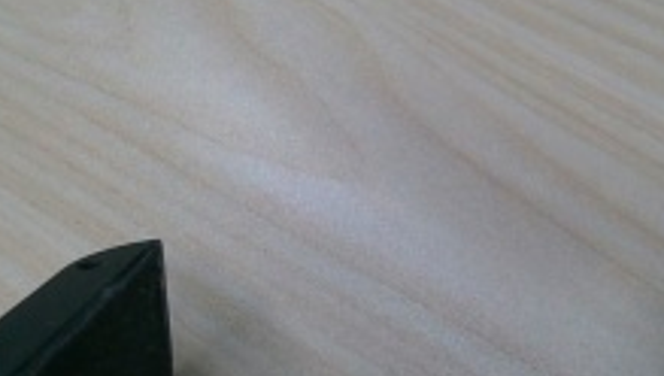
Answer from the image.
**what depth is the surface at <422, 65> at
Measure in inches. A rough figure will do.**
Roughly 5 inches.

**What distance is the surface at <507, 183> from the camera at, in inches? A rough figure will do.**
Maybe 5 inches.

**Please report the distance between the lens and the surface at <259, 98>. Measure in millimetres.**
I'd say 129 millimetres.

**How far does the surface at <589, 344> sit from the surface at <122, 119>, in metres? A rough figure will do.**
About 0.09 metres.

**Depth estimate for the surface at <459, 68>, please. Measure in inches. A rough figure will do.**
That's 5 inches.

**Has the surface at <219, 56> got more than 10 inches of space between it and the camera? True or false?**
False.

